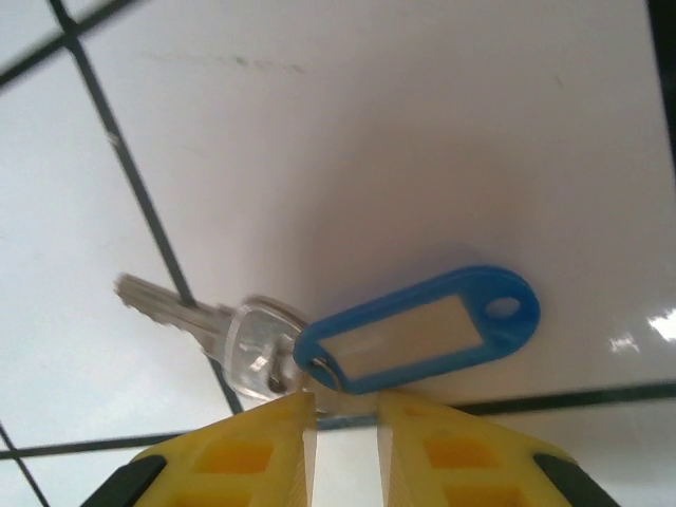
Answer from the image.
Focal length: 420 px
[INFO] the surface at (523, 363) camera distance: 8.0 centimetres
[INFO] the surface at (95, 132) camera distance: 9.3 centimetres
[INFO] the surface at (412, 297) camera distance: 8.2 centimetres
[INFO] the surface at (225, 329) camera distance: 9.9 centimetres
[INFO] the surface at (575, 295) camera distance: 7.3 centimetres
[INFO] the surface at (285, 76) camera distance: 7.7 centimetres
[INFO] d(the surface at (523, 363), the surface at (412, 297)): 2.5 centimetres
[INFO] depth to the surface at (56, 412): 13.1 centimetres
